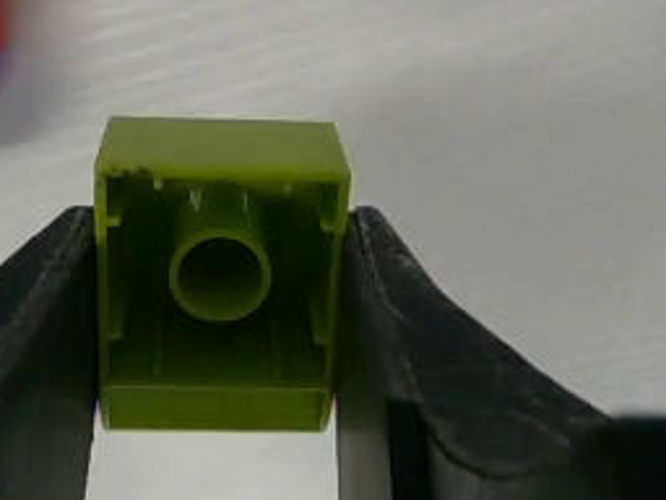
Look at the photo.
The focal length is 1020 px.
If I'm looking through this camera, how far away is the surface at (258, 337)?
14 cm.
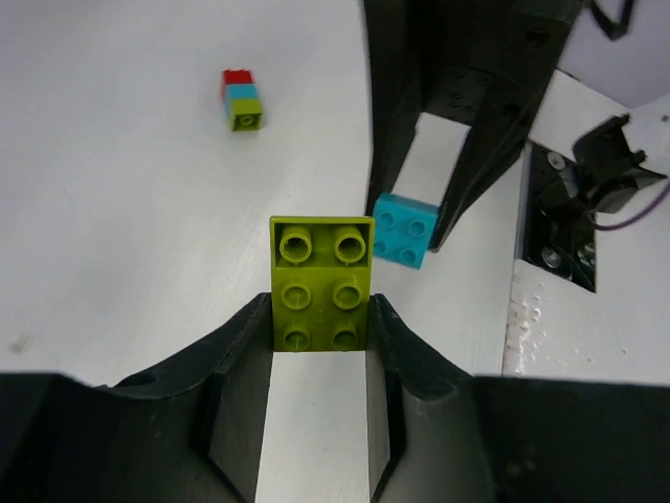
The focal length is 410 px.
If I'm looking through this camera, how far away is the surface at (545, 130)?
62 cm.
